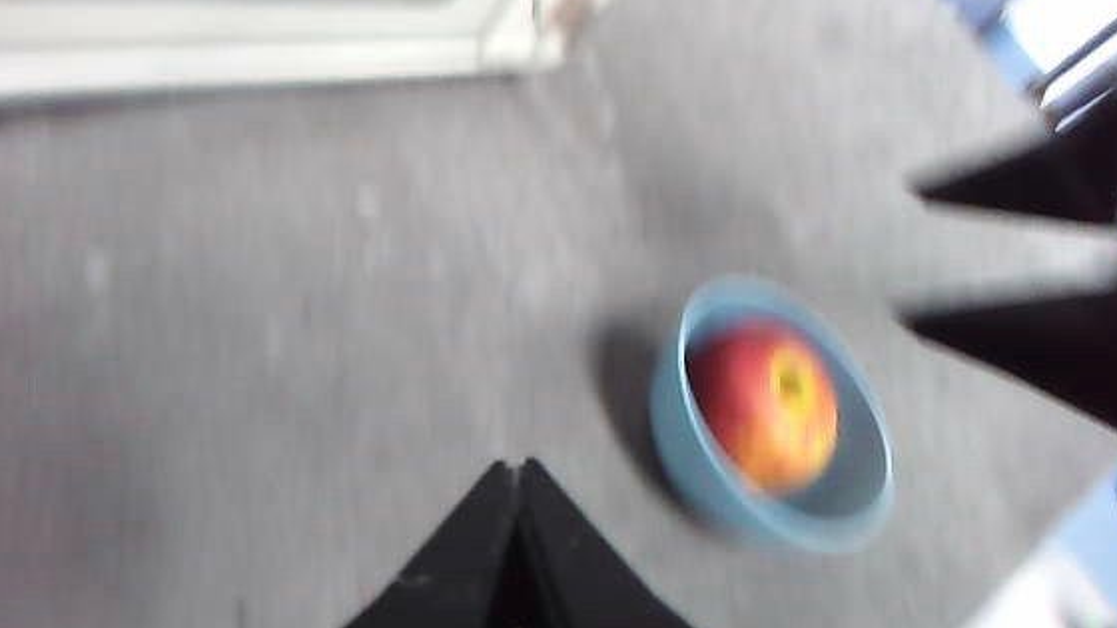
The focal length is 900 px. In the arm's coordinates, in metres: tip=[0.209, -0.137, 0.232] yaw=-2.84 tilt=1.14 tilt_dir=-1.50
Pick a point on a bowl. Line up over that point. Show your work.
Bowl: at (693, 447)
Where the gripper would land: below the image
Error right in the image ≈ 0.170 m
Error up in the image ≈ 0.141 m
Image right, in the arm's axes = (cos(yaw), sin(yaw)) = (cos(-2.84), sin(-2.84)) = (-0.955, -0.297)
Image up, in the arm's axes = (-sin(yaw), cos(yaw)) = (0.297, -0.955)
Move = error right × image right + error up × image up = 0.170 × (-0.955, -0.297) + 0.141 × (0.297, -0.955) = (-0.120, -0.185) m
Goal = tip + move = (0.209, -0.137) + (-0.120, -0.185) = (0.089, -0.322) m
Length of the move = √((-0.120)² + (-0.185)²) = 0.221 m
Lined up to begin with (within 0.02 m)? 0.221 ≥ 0.02, so no
